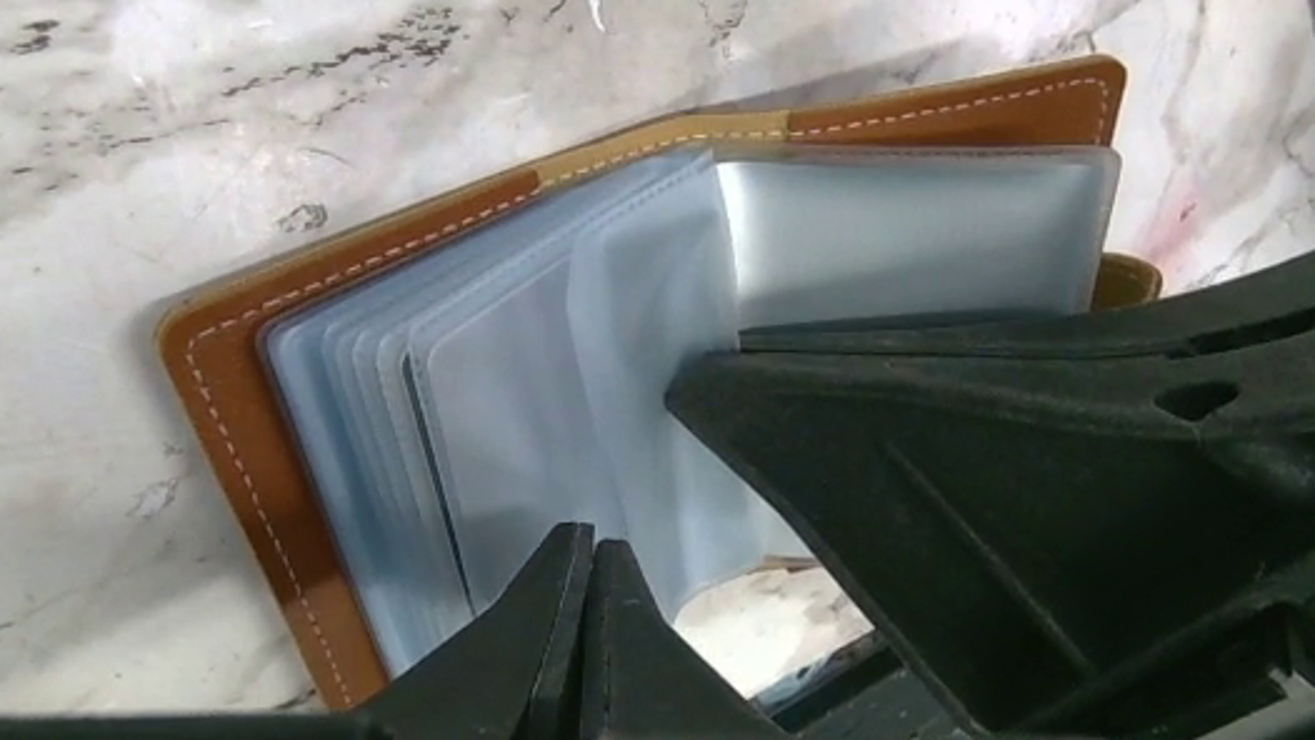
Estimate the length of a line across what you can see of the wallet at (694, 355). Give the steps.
Actual span ≈ 14.8 cm
Edges: (237, 516), (1108, 211)
Span in pixels = √((1108 - 237)² + (516 - 211)²) = 923 px
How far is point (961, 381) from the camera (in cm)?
14.6
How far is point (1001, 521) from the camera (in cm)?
15.0
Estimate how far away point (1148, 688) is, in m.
0.14
